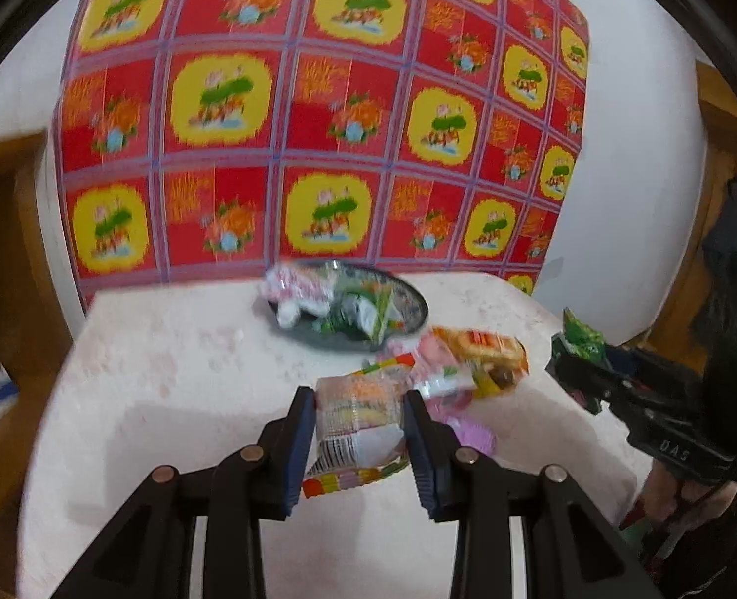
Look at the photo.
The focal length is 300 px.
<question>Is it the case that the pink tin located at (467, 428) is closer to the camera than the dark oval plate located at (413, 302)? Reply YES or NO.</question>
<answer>YES</answer>
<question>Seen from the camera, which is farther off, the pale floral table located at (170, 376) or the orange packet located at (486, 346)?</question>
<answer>The orange packet</answer>
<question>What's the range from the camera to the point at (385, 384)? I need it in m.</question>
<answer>0.115 metres</answer>
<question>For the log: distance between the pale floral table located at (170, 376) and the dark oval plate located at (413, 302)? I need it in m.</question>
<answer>0.267 metres</answer>
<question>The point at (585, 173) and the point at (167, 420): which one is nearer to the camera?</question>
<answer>The point at (167, 420)</answer>
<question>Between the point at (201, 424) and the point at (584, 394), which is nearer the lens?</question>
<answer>The point at (584, 394)</answer>
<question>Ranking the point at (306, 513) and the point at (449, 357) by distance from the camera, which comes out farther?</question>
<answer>The point at (449, 357)</answer>
